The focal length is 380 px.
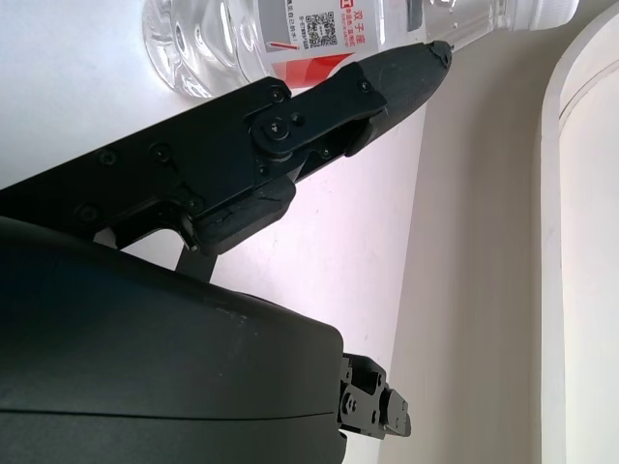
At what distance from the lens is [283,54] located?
18.2 centimetres

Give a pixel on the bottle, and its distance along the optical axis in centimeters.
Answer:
[289,34], 17.5 centimeters

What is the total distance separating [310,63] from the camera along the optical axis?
0.18 m

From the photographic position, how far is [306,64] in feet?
0.60
